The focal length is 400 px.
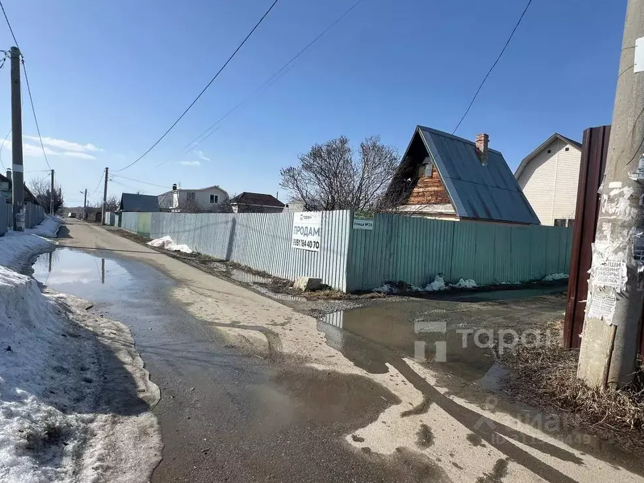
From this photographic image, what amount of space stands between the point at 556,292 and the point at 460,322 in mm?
6302

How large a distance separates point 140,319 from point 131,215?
124 feet

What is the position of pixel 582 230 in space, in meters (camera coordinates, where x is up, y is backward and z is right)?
(0.15, -5.28, 3.47)

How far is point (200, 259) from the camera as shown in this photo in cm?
1749

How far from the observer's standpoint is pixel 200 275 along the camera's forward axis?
12.6 m

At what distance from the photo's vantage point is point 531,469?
2.92 m

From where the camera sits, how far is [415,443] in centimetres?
324

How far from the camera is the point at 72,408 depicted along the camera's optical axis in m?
3.40

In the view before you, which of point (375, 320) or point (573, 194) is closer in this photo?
point (375, 320)

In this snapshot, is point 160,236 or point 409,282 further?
point 160,236

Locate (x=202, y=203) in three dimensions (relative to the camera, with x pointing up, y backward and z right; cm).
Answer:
(649, -6814, -2062)

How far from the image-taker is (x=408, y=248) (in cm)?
1079

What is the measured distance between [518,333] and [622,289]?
3538 mm

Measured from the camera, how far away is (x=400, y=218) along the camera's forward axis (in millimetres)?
10612

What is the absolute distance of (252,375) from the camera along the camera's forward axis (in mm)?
4525

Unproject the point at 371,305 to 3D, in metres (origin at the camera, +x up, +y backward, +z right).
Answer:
(-1.42, -8.85, 1.10)

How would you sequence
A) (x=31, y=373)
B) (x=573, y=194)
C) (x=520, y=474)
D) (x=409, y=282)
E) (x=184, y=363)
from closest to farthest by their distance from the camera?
(x=520, y=474), (x=31, y=373), (x=184, y=363), (x=409, y=282), (x=573, y=194)

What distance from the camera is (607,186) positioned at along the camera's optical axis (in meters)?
3.88

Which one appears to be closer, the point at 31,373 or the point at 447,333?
the point at 31,373

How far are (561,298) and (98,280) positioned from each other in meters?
12.6

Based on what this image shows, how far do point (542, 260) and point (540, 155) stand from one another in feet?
51.6

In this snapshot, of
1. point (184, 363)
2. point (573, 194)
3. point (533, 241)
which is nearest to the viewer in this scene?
point (184, 363)

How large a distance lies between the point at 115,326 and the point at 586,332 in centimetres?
632
